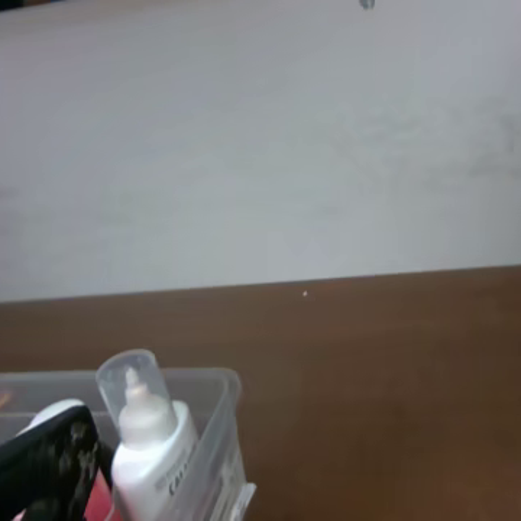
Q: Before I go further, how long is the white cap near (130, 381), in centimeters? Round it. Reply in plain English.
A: The actual length of the white cap near (130, 381) is close to 5 centimeters.
